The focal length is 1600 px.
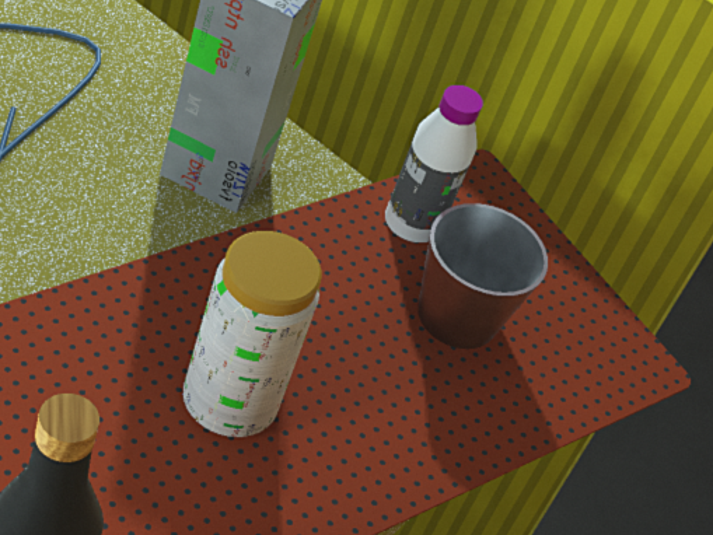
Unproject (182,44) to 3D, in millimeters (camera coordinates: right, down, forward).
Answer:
(-148, -190, 1363)

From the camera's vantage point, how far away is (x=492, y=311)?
1.164 meters

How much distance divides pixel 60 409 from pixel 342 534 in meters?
0.325

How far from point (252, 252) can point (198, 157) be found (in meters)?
0.226

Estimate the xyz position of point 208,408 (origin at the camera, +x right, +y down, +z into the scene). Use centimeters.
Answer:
(-10.0, 9.5, 107.8)

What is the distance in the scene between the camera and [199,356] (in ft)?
3.486

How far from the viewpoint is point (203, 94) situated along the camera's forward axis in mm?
1181

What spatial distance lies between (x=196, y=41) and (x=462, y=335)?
0.955 ft

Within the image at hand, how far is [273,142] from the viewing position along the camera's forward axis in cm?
125.1

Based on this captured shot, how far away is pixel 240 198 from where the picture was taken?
123.3cm

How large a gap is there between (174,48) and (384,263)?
0.907ft

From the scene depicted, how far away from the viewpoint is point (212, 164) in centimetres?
122.2

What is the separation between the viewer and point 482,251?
1.225m

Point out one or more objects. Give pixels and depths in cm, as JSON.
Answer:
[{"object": "cup", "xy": [485, 263], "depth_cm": 123.0}, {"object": "box", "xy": [241, 70], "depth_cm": 115.2}, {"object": "jar", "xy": [252, 332], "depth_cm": 101.3}]

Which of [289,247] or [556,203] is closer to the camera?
[289,247]

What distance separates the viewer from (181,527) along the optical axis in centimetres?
104.2
